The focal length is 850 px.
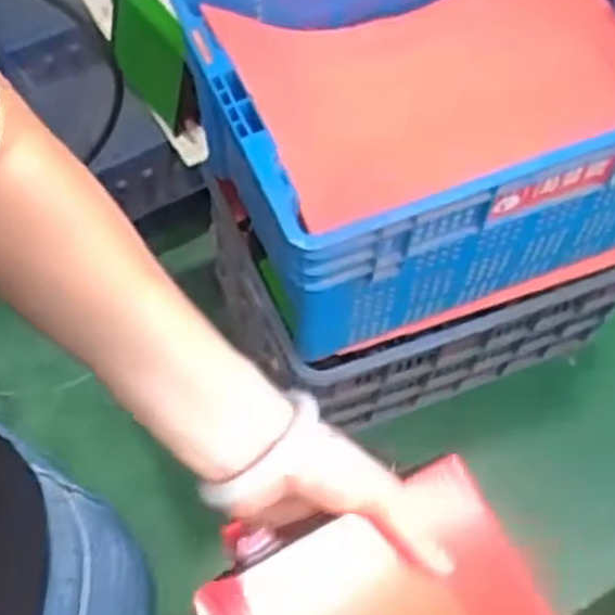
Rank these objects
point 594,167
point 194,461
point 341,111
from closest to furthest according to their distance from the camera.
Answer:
point 194,461 → point 594,167 → point 341,111

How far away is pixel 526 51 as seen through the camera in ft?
3.662

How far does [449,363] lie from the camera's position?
1239 mm

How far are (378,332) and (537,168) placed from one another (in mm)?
302

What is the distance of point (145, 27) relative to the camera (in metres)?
1.373

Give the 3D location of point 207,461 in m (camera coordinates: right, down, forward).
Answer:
(-0.049, 0.076, 0.408)

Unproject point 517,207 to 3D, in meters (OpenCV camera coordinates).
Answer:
(0.218, -0.102, 0.918)

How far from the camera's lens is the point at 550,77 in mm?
1120

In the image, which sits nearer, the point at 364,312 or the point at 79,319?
the point at 79,319

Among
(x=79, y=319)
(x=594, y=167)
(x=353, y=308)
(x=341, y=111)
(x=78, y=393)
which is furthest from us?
(x=78, y=393)

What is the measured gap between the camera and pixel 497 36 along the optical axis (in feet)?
3.667

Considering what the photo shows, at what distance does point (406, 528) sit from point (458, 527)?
38 mm

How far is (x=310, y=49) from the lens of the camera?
3.635 feet

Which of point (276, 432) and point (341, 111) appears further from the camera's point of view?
point (341, 111)

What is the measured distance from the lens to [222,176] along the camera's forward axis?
47.50 inches

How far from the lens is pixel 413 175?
45.21 inches

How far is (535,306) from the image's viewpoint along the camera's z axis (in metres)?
1.169

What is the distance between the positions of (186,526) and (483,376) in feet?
1.671

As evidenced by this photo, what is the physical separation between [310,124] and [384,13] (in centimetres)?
16.1

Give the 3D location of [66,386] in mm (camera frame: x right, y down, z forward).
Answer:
(-387, 128, 1328)

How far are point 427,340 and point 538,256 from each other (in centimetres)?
17.8

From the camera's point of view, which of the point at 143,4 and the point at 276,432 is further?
the point at 143,4

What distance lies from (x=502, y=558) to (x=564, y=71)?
32.10 inches
